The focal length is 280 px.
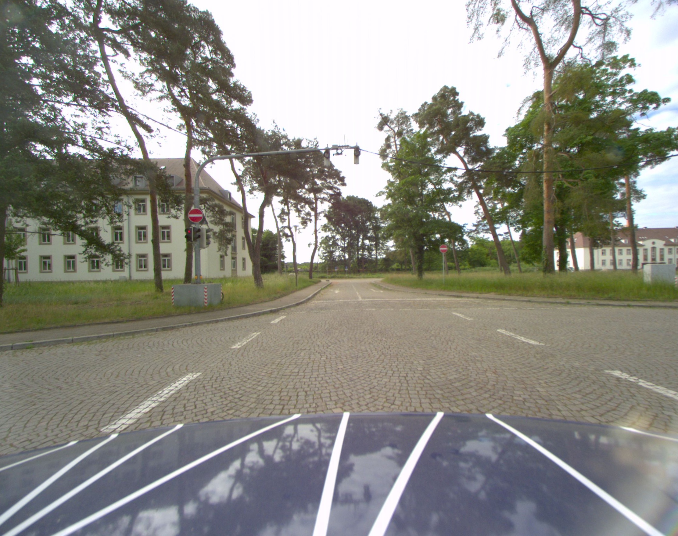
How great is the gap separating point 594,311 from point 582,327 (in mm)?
4958

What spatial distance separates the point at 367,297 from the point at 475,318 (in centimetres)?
850

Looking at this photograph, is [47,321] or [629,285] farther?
[629,285]

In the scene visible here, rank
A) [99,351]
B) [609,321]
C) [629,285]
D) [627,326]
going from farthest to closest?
[629,285] > [609,321] > [627,326] > [99,351]

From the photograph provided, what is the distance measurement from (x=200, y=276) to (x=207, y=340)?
102 ft

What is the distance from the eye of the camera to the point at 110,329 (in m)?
8.64

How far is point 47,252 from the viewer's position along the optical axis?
35.8 m

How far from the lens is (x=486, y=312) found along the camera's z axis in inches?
419

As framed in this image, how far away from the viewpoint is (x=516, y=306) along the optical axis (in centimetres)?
1295

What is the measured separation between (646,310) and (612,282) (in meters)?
3.13

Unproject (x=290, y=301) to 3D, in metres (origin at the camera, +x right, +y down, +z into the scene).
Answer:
(-2.66, 1.88, 15.59)

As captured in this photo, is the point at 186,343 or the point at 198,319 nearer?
the point at 186,343

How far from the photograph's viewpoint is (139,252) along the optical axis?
35.4m

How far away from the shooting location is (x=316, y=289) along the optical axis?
950 inches

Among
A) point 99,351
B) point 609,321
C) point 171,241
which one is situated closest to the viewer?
point 99,351

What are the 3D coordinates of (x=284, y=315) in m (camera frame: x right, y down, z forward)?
(-2.22, 1.97, 11.51)

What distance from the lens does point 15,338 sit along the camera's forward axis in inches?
298

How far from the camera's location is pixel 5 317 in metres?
9.66

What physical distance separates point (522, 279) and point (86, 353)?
63.6ft

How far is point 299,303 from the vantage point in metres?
15.0

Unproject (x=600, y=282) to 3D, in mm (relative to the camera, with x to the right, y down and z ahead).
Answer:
(12948, 723, 13318)

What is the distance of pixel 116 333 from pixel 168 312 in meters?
2.38

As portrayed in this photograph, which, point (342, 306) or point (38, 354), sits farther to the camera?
point (342, 306)
